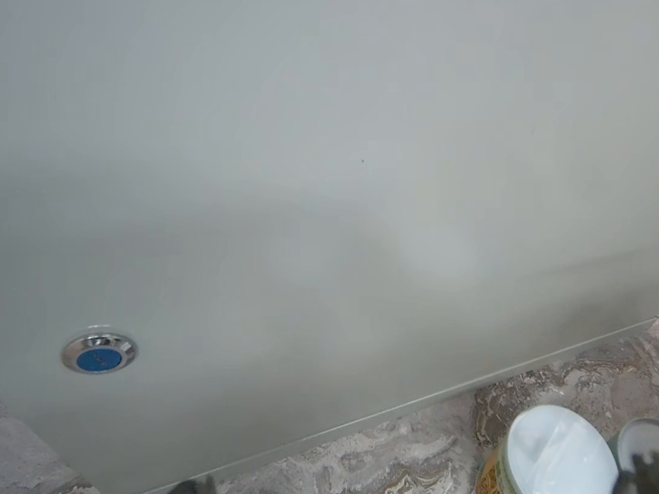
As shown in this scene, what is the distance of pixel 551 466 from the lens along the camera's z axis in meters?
0.238

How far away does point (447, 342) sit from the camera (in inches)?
11.44

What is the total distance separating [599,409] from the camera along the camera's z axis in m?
0.352

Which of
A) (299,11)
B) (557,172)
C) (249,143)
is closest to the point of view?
(299,11)

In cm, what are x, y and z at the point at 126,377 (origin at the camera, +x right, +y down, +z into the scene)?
(-9.4, 5.9, 21.7)

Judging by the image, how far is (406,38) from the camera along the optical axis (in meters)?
0.139

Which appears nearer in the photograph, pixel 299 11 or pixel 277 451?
pixel 299 11

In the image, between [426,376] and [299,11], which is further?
[426,376]

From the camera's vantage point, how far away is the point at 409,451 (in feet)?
1.091

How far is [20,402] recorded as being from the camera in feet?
0.682

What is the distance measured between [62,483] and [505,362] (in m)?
0.353

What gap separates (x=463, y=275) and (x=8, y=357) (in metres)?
0.215

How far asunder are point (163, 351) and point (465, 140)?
16.8cm

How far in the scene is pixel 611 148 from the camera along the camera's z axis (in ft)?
0.655

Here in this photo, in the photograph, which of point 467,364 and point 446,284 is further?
point 467,364

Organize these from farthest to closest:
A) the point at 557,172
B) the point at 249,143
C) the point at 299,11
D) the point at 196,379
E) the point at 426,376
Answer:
the point at 426,376
the point at 196,379
the point at 557,172
the point at 249,143
the point at 299,11

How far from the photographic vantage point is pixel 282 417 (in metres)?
0.290

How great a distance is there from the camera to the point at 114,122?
0.453ft

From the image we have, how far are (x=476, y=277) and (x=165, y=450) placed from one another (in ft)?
0.713

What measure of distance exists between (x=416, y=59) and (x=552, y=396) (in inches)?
13.72

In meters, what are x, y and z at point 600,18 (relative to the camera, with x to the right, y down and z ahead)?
(0.107, -0.085, 0.149)

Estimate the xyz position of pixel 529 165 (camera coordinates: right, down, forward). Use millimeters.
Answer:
(100, -38, 193)

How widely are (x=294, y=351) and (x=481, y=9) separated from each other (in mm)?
185
